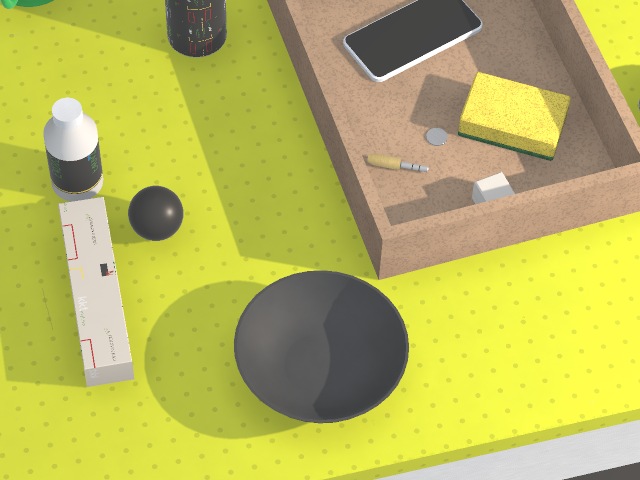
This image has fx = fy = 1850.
Query: Say how far the bowl at pixel (321, 346) is from the spot at (607, 290). [feet] Format: JSON
Result: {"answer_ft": 1.0}
Query: Say how far the box at pixel (96, 292) is from the bottle at pixel (73, 152). [feet] Format: JSON
Result: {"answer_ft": 0.5}
Query: Say how far the phone at pixel (410, 36) is from the spot at (555, 112). [feet] Format: JSON
Result: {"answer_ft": 0.6}
Query: Say how far the spot at (600, 462) is from the spot at (420, 266). [feet] Format: JSON
Result: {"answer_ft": 3.4}
Query: Say how far the spot at (192, 47) is from the spot at (572, 115). [feet] Format: JSON
Result: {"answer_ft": 1.4}
Query: what is distance of the bottle at pixel (73, 152) to the camera
[feet] Format: JSON
Result: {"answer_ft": 6.1}
